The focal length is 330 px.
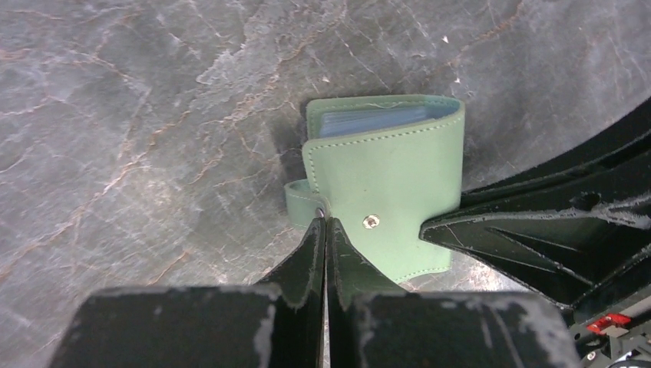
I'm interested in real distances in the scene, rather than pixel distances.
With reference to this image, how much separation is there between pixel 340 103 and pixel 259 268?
0.329 feet

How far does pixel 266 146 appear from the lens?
0.169 metres

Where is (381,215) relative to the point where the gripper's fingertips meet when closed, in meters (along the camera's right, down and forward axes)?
(0.027, -0.003, 0.019)

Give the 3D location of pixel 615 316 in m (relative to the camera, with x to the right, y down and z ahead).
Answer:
(0.122, 0.056, 0.141)

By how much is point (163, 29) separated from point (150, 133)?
46mm

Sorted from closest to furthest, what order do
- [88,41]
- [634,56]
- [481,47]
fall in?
[88,41] < [481,47] < [634,56]

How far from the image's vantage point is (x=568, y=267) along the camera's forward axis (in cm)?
15.2

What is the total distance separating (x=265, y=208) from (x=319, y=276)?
3.80 inches

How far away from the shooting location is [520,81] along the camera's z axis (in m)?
0.202

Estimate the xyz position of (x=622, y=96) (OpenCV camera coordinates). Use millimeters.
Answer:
(202, -62, 228)

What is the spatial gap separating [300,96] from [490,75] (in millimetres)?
115

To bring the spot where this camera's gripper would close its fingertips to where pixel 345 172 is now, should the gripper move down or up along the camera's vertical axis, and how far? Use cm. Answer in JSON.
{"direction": "up", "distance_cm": 2.4}

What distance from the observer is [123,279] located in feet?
0.545

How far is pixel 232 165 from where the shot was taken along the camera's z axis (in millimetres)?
167

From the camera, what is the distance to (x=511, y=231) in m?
0.161

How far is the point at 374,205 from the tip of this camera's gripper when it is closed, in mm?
29

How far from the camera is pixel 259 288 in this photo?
0.034 meters

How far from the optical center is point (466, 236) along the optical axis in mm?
174

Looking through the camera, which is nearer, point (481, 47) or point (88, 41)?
point (88, 41)

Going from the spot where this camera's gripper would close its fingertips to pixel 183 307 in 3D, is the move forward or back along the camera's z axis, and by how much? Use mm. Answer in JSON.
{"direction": "back", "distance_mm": 117}

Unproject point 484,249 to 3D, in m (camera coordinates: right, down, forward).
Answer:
(0.082, 0.034, 0.176)

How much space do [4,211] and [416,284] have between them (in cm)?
22.0

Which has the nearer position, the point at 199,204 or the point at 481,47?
the point at 199,204

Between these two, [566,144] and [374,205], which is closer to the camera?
[374,205]

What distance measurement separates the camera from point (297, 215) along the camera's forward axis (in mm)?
161

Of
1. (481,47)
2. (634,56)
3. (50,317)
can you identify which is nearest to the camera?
(50,317)

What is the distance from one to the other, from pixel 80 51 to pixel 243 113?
0.071 metres
